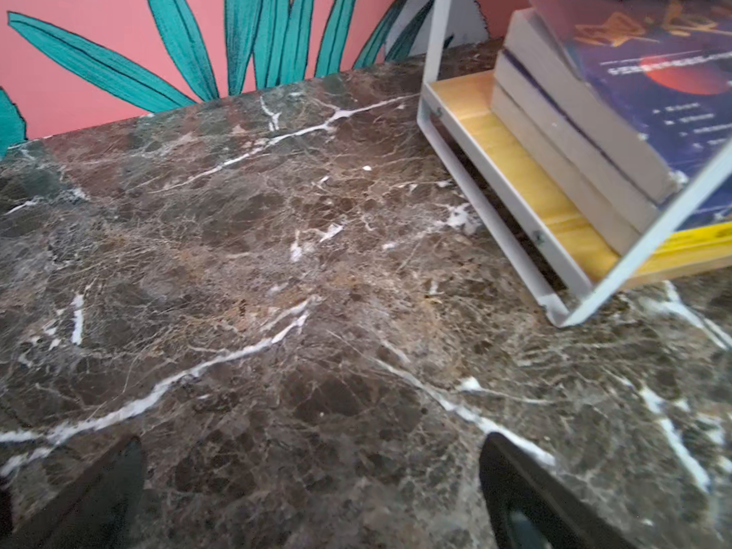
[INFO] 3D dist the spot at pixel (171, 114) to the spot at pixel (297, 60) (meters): 0.152
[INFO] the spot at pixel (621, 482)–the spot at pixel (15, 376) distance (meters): 0.312
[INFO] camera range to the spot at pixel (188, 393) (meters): 0.175
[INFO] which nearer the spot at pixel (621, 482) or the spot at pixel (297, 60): spot at pixel (621, 482)
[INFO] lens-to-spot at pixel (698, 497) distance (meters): 0.166
